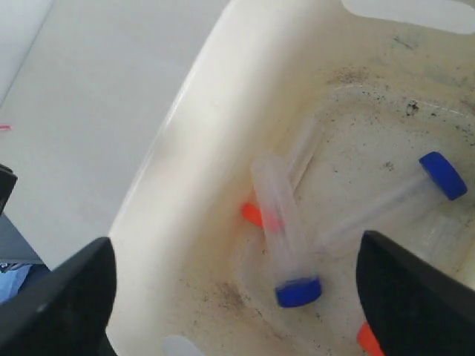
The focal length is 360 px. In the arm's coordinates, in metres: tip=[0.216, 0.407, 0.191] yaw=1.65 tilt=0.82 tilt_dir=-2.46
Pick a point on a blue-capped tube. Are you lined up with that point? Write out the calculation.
Blue-capped tube: pixel (285, 236)
Going straight down, the gripper lands at: (361, 269)
Gap right in the picture ≈ -0.059 m
Gap up in the picture ≈ 0.026 m
Picture right, in the arm's axes = (cos(yaw), sin(yaw)) = (cos(1.65), sin(1.65)) = (-0.079, 0.997)
Picture up, in the arm's axes = (-sin(yaw), cos(yaw)) = (-0.997, -0.079)
Move = gap right × picture right + gap up × picture up = -0.059 × (-0.079, 0.997) + 0.026 × (-0.997, -0.079) = (-0.021, -0.061) m
Goal = tip + move = (0.216, 0.407) + (-0.021, -0.061) = (0.195, 0.346) m
Length of the move = √((-0.021)² + (-0.061)²) = 0.065 m
Lined up (within 0.02 m)? 0.065 ≥ 0.02, so no
